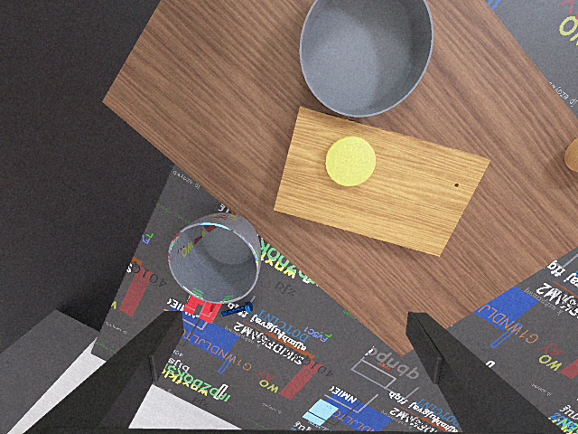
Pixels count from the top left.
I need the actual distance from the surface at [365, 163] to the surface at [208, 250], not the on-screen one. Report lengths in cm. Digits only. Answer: 24.1
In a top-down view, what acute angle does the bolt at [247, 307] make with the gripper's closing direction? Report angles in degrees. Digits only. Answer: 21
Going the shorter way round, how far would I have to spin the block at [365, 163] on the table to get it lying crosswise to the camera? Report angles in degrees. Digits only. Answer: 15
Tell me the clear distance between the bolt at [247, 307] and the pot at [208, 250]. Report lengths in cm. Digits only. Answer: 5.6
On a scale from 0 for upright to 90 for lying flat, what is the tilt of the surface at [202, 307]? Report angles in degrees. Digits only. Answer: 90
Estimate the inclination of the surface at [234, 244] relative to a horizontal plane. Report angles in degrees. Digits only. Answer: 0
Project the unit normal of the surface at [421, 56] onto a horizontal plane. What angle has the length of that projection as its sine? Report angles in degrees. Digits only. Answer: 86
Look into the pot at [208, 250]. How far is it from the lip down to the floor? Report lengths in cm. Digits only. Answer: 6.6
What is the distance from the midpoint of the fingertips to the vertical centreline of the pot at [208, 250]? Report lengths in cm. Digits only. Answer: 13.8
